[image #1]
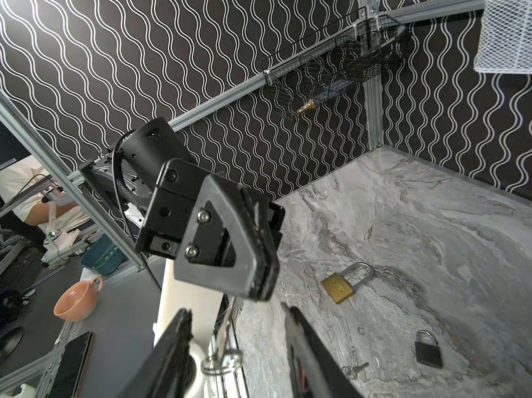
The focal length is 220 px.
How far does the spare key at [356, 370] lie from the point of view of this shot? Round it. Estimated at 0.43 metres.
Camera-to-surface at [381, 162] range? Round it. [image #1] Depth: 0.84 metres.
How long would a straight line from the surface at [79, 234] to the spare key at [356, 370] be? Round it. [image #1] ~1.35 metres
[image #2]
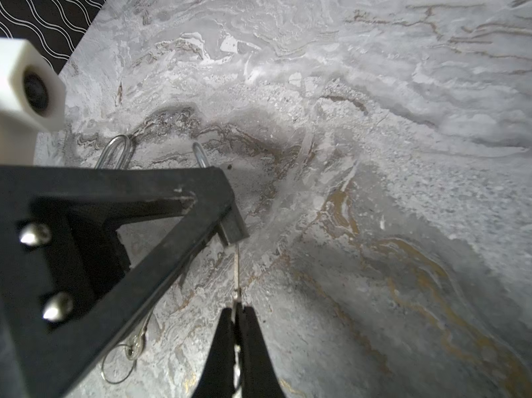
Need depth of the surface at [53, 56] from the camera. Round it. Maybe 0.47 metres.
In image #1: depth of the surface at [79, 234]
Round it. About 1.09 metres.
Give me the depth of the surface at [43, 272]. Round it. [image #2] The camera is 0.05 metres from the surface at [43, 272].
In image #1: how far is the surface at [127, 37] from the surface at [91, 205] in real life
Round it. Just about 0.47 metres.
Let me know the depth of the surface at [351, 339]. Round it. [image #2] It's 0.13 metres away.
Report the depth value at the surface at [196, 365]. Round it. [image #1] Close to 0.14 metres.
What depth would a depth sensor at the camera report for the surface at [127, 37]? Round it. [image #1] The depth is 0.51 metres.
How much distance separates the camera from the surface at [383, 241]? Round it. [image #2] About 0.14 metres.
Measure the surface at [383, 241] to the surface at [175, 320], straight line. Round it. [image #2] It comes to 0.15 metres.
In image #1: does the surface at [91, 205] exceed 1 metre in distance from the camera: No.
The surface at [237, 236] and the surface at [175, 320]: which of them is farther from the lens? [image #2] Probably the surface at [175, 320].
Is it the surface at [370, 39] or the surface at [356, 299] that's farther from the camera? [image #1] The more distant is the surface at [370, 39].
